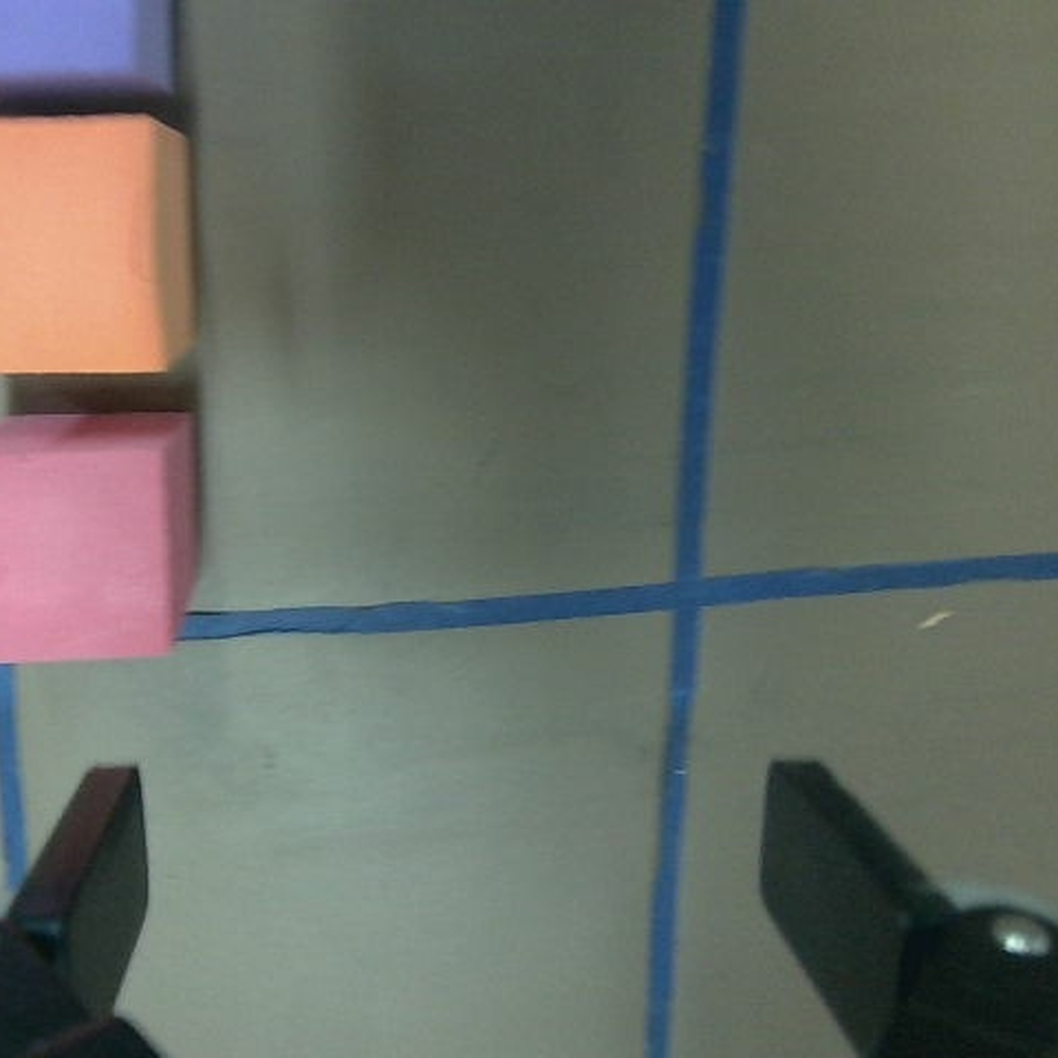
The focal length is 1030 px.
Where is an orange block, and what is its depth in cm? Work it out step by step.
Position in the image: (60, 265)
Endpoints: (52, 118), (56, 371)
Apparent size = √((56 - 52)² + (371 - 118)²) = 253 px
True size ≈ 6.1 cm
Distance from the camera = focal length × true size / apparent size = 1030 × 6.1 / 253 = 24.8 cm
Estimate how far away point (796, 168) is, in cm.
31.3
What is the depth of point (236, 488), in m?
0.332
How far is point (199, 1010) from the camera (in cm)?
39.2
